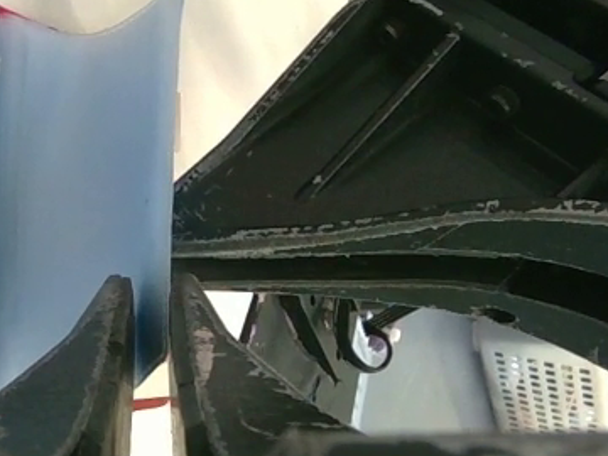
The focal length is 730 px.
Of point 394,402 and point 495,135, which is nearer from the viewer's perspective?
point 495,135

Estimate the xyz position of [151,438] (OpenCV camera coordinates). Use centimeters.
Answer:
(-4.8, 6.6, 22.5)

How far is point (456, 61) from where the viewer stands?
163mm

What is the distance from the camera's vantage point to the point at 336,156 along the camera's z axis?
156 mm

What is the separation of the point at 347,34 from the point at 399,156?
3.1 cm

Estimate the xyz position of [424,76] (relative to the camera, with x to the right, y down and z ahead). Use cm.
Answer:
(2.4, -3.2, 15.9)

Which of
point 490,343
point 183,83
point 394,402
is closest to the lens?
point 183,83

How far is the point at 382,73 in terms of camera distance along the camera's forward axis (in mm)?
168

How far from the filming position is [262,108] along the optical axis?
0.162 metres

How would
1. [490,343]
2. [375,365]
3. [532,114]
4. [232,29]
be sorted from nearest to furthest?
[532,114] → [232,29] → [375,365] → [490,343]

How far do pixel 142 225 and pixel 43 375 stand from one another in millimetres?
60

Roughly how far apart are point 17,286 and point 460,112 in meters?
0.107

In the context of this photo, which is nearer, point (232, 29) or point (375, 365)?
point (232, 29)

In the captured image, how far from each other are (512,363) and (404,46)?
58.6 cm

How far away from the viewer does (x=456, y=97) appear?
166mm

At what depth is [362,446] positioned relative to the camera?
0.034 metres

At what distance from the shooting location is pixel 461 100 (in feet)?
0.543

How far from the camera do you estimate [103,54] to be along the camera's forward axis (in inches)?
6.19

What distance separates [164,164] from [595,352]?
0.349ft

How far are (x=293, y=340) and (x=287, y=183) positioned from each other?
18.7cm

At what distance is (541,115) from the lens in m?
0.156

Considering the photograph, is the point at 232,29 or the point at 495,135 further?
the point at 232,29

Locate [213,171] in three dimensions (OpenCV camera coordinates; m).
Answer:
(-0.020, -0.012, 0.159)
